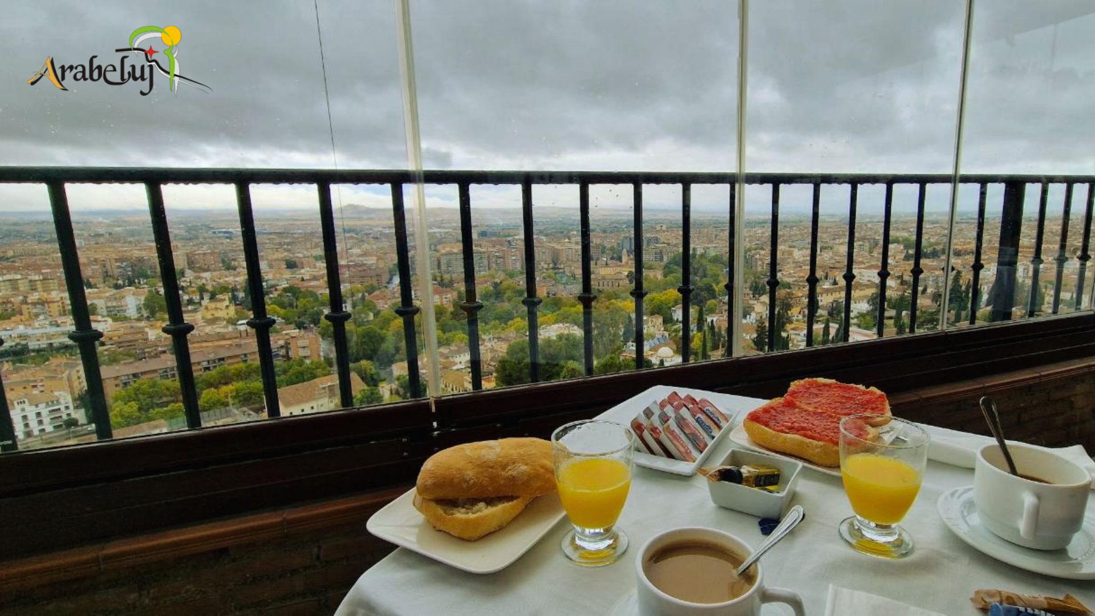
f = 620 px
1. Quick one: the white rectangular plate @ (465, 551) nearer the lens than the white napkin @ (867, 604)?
no
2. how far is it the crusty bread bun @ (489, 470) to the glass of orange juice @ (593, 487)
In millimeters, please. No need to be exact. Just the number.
112
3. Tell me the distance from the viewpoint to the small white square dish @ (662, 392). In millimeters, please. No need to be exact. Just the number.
834
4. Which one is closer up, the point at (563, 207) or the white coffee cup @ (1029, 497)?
white coffee cup @ (1029, 497)
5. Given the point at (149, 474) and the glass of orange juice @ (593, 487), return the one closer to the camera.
glass of orange juice @ (593, 487)
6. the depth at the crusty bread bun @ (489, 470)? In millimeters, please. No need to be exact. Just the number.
569
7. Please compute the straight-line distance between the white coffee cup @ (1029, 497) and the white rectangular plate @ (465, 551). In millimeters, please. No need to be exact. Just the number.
432
